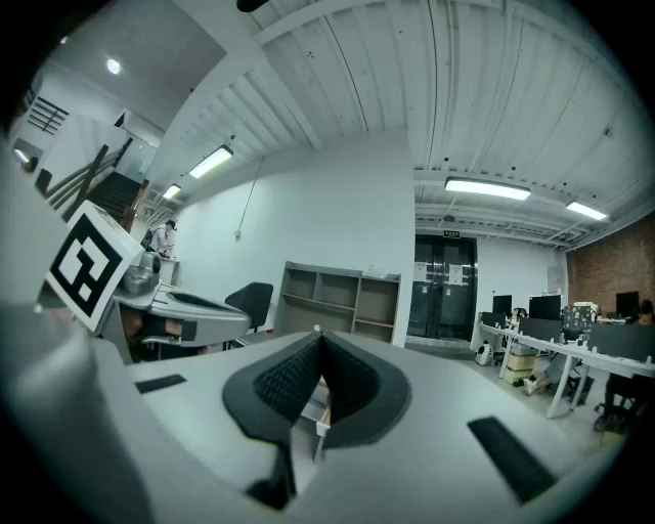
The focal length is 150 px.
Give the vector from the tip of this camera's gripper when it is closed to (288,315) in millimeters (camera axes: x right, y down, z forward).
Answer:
(-320, 442, 1160)

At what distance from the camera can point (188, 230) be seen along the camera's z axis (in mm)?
2715

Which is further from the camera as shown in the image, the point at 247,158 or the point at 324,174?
the point at 247,158

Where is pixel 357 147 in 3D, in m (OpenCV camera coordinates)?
(0.329, -1.148, 1.385)

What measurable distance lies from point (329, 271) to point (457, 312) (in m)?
3.466

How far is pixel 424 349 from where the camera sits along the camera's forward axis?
2611mm

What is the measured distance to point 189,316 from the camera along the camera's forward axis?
103 mm

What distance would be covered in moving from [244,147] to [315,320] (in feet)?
8.314

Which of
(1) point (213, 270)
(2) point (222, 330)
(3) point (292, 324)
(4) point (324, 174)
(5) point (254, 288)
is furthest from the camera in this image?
(1) point (213, 270)

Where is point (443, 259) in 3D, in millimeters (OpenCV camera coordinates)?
(2728, 23, 3076)

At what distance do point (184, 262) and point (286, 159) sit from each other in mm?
2815

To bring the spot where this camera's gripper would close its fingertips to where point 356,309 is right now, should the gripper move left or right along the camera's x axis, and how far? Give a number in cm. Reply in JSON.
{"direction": "right", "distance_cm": 20.3}

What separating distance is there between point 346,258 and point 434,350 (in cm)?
311.8

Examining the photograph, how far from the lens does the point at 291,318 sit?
1252 mm

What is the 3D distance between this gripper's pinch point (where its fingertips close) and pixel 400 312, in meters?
1.026

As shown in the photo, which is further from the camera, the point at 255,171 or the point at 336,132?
the point at 255,171

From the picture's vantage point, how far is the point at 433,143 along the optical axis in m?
1.322

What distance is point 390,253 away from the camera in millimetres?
1057

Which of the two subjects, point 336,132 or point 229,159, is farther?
point 229,159

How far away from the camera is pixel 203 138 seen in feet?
5.172

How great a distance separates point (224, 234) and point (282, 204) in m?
1.090

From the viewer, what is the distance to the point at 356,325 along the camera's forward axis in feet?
3.316

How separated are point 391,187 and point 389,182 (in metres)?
0.058

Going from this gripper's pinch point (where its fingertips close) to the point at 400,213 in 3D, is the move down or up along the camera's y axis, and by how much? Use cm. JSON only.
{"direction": "up", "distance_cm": 39.7}

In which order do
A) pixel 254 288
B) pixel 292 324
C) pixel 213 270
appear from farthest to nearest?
pixel 213 270
pixel 292 324
pixel 254 288

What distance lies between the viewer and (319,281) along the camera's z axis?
1.140 m

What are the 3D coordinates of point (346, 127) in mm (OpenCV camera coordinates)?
(229, -1465, 1412)
